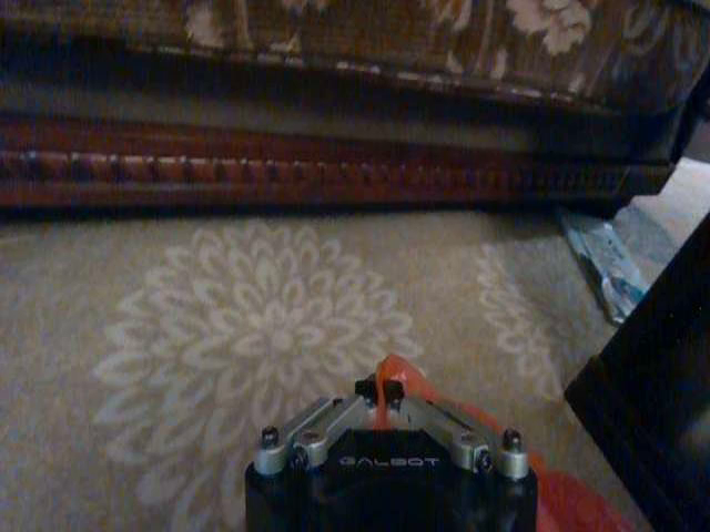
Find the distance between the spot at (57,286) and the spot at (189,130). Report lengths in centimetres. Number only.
23.8
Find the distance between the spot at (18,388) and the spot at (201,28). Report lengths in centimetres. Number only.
35.7
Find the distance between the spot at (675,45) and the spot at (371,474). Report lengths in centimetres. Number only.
91.7
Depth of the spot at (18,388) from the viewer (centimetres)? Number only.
39.6
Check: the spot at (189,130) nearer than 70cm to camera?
yes
